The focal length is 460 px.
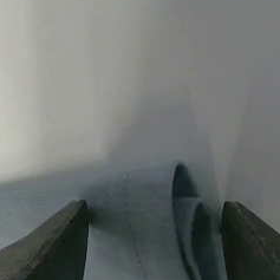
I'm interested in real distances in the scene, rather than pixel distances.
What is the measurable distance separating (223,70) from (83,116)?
5.6 centimetres

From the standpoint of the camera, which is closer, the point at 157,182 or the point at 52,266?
the point at 52,266

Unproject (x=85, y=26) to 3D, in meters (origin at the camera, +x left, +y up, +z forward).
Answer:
(0.021, 0.041, 0.171)

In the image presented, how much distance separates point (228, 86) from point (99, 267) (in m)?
0.079

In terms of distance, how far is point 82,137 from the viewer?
0.588 ft

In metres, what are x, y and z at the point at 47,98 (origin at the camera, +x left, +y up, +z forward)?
(0.037, 0.016, 0.182)

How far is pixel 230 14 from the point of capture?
0.156m

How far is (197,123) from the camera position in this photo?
16.4cm

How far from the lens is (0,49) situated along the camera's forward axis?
0.185m

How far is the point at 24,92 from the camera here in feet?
0.606

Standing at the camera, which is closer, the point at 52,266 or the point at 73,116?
the point at 52,266

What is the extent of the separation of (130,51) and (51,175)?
59mm

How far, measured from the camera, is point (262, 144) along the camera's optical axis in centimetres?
16.0

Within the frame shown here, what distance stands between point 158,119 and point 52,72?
4.6cm

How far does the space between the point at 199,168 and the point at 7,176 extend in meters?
0.081

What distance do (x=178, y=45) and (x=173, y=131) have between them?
0.030 m

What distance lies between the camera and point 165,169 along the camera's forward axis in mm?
154

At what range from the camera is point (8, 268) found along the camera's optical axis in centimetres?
9.0

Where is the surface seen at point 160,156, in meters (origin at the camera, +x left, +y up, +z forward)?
(-0.007, -0.006, 0.169)

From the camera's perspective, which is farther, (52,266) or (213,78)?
(213,78)

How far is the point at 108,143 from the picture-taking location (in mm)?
176
